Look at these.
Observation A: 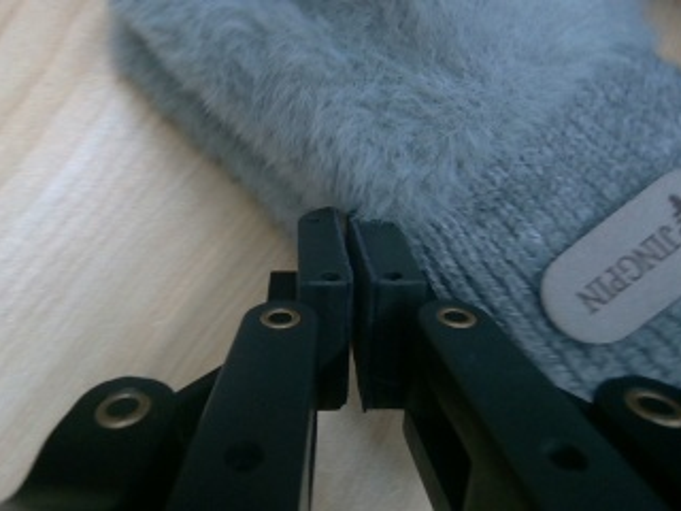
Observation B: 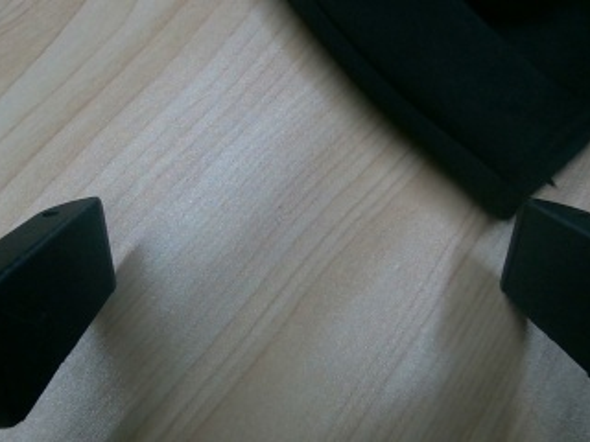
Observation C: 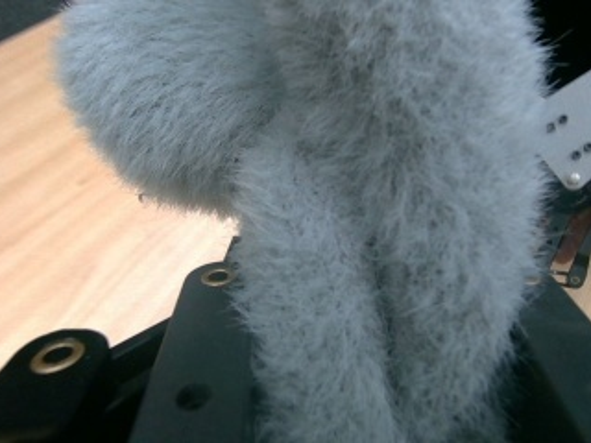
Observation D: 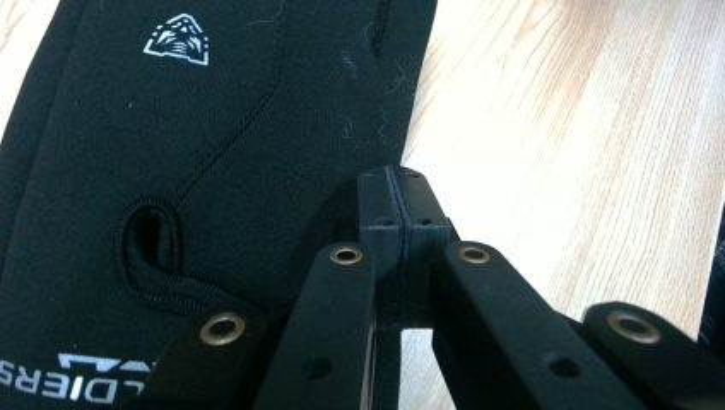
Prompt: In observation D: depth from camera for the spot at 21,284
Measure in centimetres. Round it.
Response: About 9 cm.

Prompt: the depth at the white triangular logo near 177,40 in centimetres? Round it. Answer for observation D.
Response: About 11 cm.

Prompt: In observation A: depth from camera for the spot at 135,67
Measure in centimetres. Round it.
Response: About 14 cm.

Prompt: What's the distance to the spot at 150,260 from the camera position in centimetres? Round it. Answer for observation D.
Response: About 9 cm.

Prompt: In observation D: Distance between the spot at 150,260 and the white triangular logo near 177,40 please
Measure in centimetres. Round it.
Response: About 6 cm.

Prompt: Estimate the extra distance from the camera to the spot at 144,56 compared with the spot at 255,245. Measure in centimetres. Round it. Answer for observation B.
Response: About 2 cm.

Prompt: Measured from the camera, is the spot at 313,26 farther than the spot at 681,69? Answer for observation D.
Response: No.

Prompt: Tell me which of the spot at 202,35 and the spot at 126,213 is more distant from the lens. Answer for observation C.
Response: The spot at 126,213.

